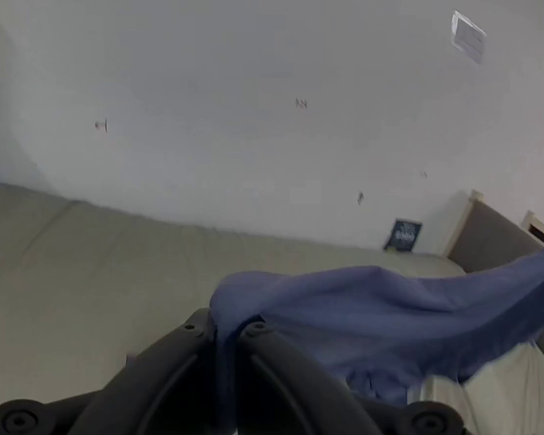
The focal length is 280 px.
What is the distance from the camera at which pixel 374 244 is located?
1.222 meters

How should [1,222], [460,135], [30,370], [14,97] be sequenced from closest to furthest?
[30,370]
[1,222]
[14,97]
[460,135]

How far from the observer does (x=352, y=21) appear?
2.537 feet

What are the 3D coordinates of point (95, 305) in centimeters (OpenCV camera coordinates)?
(-34.8, 18.8, 47.5)

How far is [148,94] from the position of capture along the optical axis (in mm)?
775

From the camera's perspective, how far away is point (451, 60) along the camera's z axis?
0.891 meters

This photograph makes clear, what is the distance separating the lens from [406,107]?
0.951 meters

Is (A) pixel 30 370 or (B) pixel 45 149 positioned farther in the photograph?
(B) pixel 45 149

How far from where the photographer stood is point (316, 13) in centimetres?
74.5

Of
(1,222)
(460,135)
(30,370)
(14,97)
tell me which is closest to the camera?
(30,370)

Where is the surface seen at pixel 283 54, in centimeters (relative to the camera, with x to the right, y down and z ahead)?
(5.0, -51.6, 79.5)

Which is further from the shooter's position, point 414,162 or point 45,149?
point 414,162

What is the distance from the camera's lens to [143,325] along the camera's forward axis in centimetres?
48.2

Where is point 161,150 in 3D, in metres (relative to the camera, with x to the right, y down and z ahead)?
(-0.367, -0.222, 0.870)

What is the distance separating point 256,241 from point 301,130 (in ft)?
1.321

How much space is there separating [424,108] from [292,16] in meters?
0.619

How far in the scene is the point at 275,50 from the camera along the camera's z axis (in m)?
0.784

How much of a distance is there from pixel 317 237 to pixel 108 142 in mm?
874

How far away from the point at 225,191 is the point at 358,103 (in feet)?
1.871

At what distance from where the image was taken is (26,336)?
340 millimetres

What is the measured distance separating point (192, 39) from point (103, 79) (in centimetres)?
32.5

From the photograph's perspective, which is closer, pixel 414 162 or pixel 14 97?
pixel 14 97

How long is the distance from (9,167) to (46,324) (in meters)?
0.833
